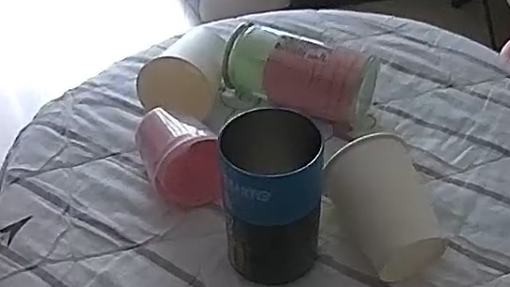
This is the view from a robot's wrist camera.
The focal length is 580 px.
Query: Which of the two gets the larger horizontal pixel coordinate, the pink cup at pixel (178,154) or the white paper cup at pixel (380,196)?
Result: The white paper cup.
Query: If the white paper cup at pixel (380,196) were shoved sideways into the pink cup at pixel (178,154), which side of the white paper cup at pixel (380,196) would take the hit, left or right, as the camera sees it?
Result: Left.
